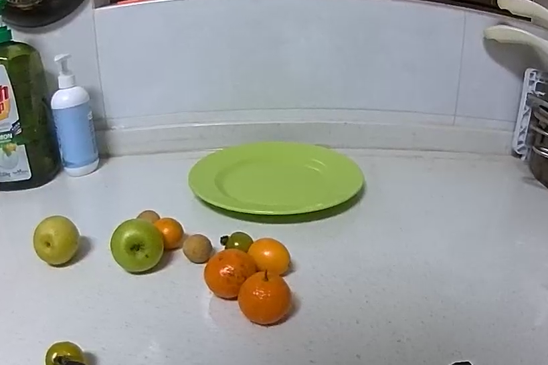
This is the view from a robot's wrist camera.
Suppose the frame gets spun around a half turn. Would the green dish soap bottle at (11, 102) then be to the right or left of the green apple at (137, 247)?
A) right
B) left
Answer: A
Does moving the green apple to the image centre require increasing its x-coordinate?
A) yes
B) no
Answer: A
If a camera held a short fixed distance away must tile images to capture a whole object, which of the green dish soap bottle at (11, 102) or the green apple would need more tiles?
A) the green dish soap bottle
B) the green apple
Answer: A
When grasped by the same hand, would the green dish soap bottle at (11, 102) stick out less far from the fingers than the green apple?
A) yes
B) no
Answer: B
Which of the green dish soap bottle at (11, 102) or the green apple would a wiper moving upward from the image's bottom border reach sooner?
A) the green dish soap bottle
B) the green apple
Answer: B
